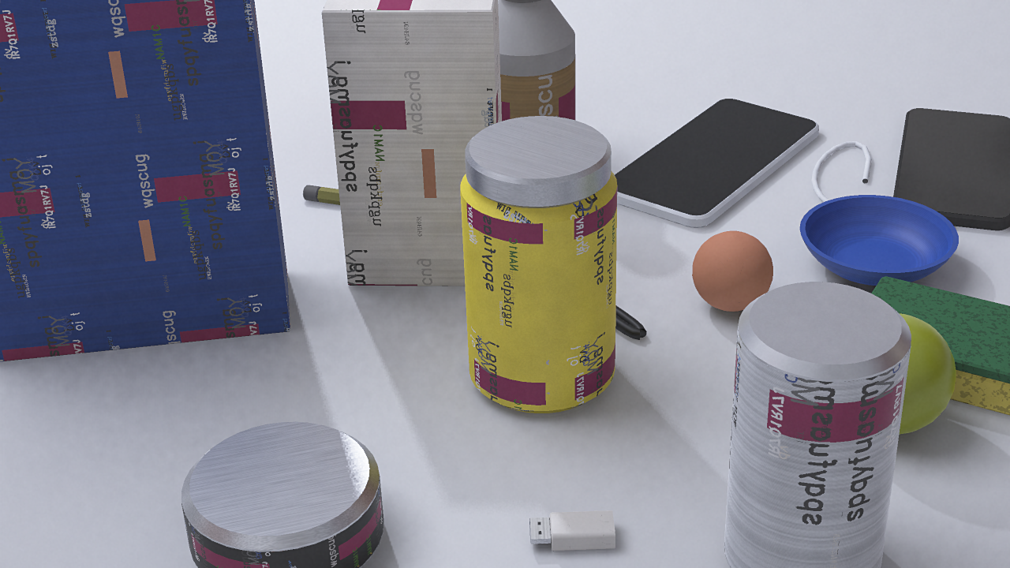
Which is nearer to us in this shot, the phone at (x=712, y=162) or the plug at (x=574, y=530)?
the plug
Range to the jar at (x=540, y=263)?
70.0 cm
Tell me how far into the scene the point at (x=411, y=486) sits, measured from the camera.
70.9 cm
